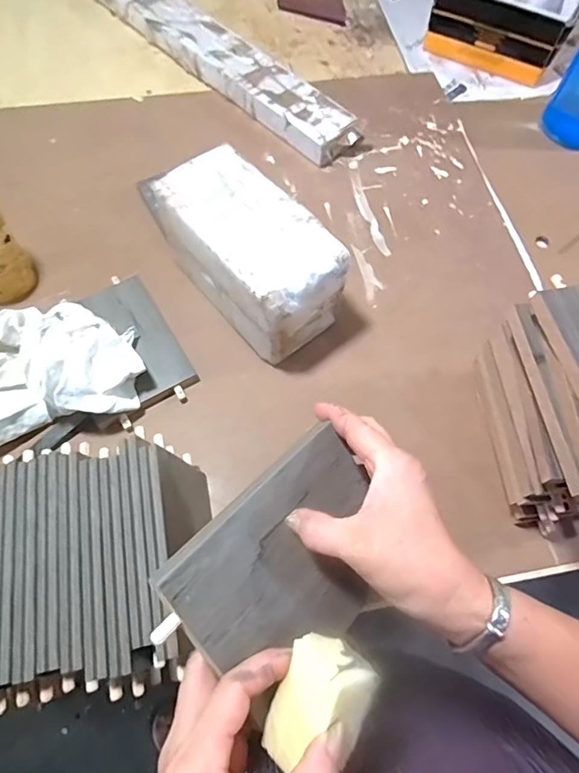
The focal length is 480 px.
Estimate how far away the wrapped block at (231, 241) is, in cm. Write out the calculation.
Opposite edges: (178, 166), (326, 329)
Physical span ≈ 24.1 cm
Span in the image = sqrt((326 - 178)^2 + (329 - 166)^2) = 220 px
Distance from the camera = focal length * physical span / span in the image = 480 * 24.1 / 220 = 52.6 cm
